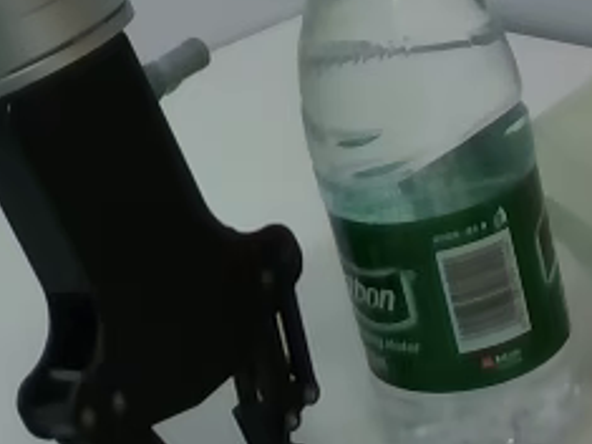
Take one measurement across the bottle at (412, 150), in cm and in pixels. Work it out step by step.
Actual size: about 5.7 cm
Opposite edges: (315, 175), (528, 122)
Size in pixels = sqrt((528 - 315)^2 + (175 - 122)^2) = 219 px
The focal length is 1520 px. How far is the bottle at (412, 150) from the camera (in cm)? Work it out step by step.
Depth = focal length * actual size / size in pixels = 1520 * 5.7 / 219 = 39.6 cm
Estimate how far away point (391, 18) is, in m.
0.385
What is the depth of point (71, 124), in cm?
34.9
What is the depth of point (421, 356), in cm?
41.2
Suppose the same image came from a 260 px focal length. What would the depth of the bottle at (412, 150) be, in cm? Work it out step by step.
Depth = focal length * actual size / size in pixels = 260 * 5.7 / 219 = 6.8 cm
